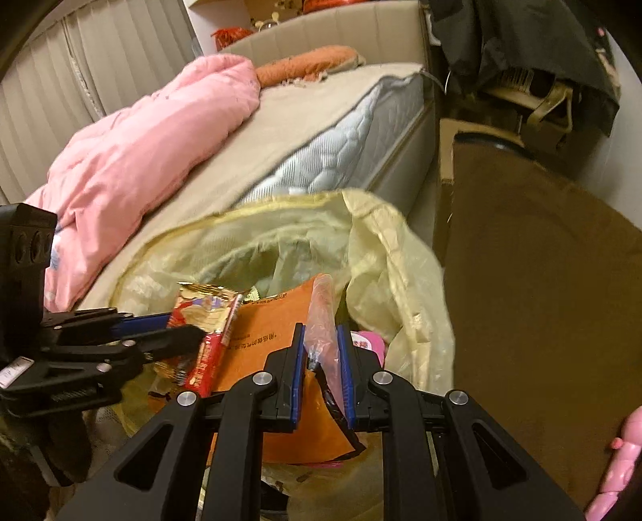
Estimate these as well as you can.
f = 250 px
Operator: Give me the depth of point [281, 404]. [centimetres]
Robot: approximately 6.9 cm
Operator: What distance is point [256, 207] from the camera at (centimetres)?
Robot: approximately 22.3 cm
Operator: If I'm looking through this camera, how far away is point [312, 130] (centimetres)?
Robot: approximately 33.3 cm
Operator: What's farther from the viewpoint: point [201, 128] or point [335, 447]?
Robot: point [201, 128]
